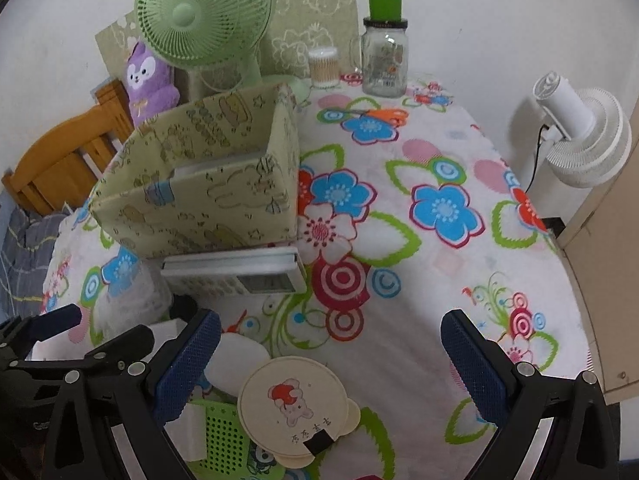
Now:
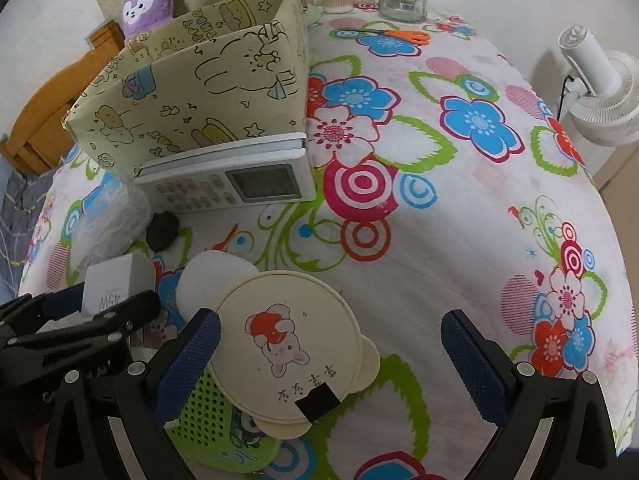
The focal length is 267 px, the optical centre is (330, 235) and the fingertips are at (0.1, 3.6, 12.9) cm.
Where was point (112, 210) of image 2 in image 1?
[137, 290]
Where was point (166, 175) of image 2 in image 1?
[189, 273]
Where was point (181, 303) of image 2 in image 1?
[211, 377]
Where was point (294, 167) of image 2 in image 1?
[289, 275]
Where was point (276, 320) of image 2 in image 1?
[290, 389]
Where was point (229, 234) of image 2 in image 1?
[240, 318]
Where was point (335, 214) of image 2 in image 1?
[322, 305]
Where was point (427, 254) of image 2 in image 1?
[391, 333]
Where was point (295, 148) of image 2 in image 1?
[290, 262]
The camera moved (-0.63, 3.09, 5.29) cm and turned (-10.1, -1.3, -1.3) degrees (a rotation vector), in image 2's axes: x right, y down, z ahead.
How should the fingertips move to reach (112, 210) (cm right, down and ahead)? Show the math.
In image 1: (137, 290)
Lens distortion: too large to triangulate
Depth ≈ 16.2 cm
Right of the camera ≈ -17.7 cm
Down from the camera ≈ -2.1 cm
From the fingertips = (right, down, depth) - fingertips = (-17.7, -2.1, 16.2) - (0.1, 3.6, 12.9) = (-17.8, -5.7, 3.3) cm
If I closed now, would that point be between the fingertips? no
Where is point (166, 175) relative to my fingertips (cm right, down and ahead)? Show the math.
In image 1: (189, 273)
Lens distortion: too large to triangulate
Depth ≈ 14.0 cm
Right of the camera ≈ -10.2 cm
Down from the camera ≈ -3.7 cm
From the fingertips = (right, down, depth) - fingertips = (-10.2, -3.7, 14.0) - (0.1, 3.6, 12.9) = (-10.3, -7.3, 1.1) cm
If I closed now, would that point be between the fingertips? no
